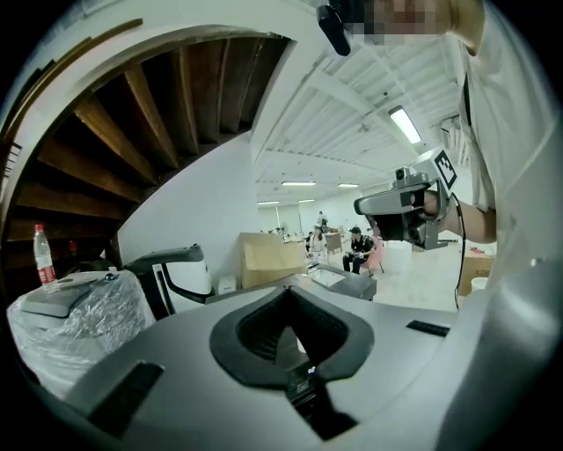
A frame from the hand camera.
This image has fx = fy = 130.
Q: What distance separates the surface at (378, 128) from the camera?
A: The surface at (378, 128) sits about 1.78 metres away.
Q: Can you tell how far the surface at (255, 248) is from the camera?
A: I'd say 1.14 metres.
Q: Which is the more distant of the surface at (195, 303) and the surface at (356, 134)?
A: That's the surface at (356, 134).
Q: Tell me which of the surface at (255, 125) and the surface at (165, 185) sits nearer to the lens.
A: The surface at (165, 185) is the nearer one.
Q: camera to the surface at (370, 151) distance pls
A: Maybe 2.65 metres.
